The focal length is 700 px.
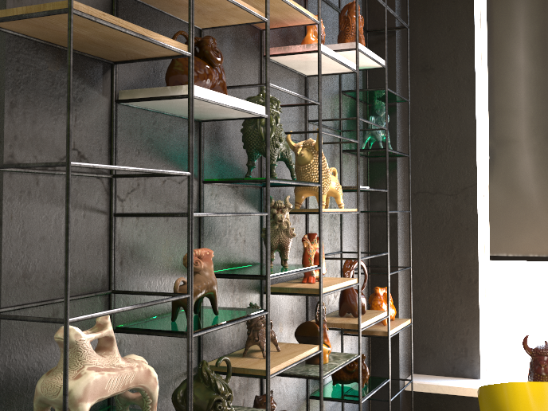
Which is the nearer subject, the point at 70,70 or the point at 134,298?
the point at 70,70

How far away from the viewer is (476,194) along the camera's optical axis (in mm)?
4383

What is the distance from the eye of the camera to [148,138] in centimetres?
226

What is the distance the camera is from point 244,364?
2.54 metres

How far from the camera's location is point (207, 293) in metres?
2.24

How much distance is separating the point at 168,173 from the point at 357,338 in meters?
2.54

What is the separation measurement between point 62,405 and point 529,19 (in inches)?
145

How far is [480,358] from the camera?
4387 millimetres

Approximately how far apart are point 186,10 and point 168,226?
28.2 inches

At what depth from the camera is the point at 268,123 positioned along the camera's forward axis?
95.7 inches

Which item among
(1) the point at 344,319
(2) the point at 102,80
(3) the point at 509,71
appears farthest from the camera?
(3) the point at 509,71

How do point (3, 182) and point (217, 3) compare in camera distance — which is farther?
point (217, 3)

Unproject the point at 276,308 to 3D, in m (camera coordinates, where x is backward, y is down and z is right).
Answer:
(-3.13, 0.45, 0.01)

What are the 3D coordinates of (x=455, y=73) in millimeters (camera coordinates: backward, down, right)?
(-4441, -846, 1163)

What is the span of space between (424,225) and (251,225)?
1.94 m

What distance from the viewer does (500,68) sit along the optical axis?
4.32 m

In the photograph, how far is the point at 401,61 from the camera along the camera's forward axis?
4412 millimetres

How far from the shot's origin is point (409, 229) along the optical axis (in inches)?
179

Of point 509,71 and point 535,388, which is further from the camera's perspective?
point 509,71

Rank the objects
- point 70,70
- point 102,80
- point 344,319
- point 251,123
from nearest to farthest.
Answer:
point 70,70 → point 102,80 → point 251,123 → point 344,319

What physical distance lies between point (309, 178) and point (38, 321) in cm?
164

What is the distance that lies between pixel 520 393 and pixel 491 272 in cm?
176

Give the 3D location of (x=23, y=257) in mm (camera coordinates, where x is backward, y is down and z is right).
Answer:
(-1787, 128, -620)
